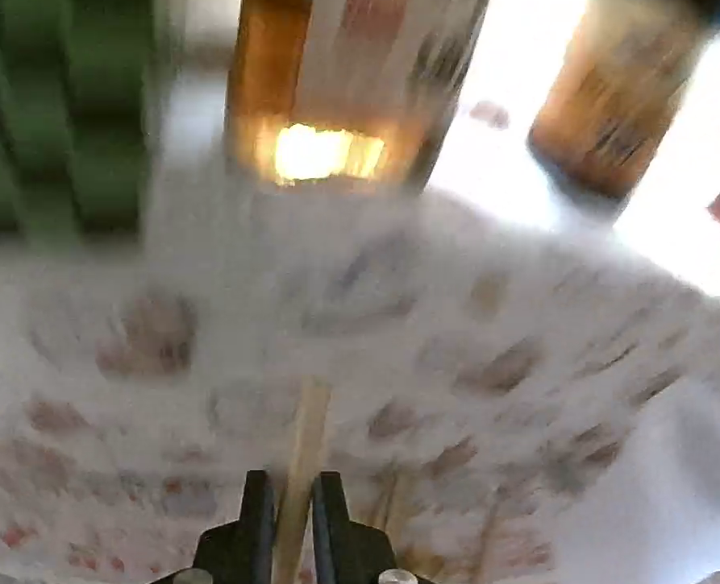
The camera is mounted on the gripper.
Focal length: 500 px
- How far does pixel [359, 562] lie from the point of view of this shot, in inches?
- Close to 3.1 inches.
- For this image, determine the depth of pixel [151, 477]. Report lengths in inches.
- Roughly 7.5 inches from the viewpoint.
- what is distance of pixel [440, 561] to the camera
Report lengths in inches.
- 7.7 inches, roughly.
